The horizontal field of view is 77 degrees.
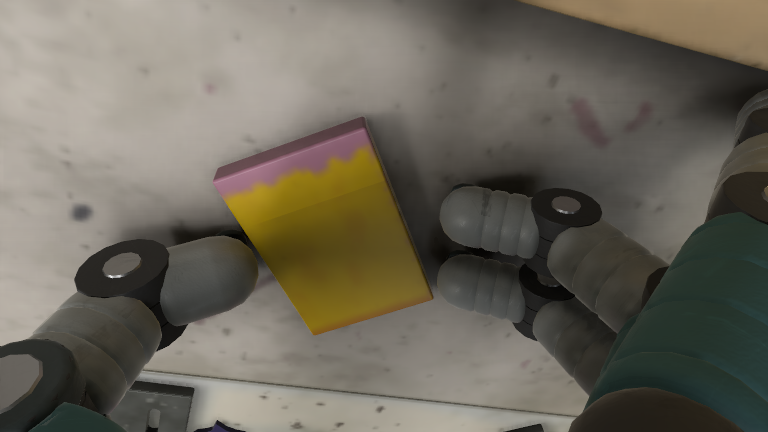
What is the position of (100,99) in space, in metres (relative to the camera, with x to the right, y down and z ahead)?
(-0.063, -0.026, 0.107)

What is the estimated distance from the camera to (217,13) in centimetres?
9.9

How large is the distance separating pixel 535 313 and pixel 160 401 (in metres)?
0.13

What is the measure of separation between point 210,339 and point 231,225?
0.05 meters

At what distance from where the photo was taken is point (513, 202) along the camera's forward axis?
0.379 ft

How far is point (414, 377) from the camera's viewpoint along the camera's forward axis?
0.577 ft

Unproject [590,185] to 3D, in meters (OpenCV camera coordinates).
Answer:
(0.057, -0.008, 0.133)

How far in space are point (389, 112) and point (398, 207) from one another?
0.03m

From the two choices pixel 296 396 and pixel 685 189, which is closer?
pixel 685 189

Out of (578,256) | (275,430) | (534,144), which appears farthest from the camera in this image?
(275,430)

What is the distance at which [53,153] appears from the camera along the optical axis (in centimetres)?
11.4

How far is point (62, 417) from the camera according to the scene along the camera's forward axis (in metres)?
0.08

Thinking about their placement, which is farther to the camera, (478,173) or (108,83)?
(478,173)

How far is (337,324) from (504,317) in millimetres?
49

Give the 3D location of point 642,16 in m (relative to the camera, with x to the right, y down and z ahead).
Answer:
(0.047, -0.036, 0.087)

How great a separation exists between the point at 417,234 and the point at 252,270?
4.6cm

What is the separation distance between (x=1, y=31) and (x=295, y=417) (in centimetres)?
15.0

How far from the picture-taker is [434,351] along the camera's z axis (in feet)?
0.55

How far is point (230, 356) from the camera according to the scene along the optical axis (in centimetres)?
16.0

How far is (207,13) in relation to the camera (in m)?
0.10

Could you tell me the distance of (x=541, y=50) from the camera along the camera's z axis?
0.360 ft

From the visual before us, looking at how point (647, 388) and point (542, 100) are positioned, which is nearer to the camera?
point (647, 388)

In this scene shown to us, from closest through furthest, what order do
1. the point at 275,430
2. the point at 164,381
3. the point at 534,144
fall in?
the point at 534,144, the point at 164,381, the point at 275,430
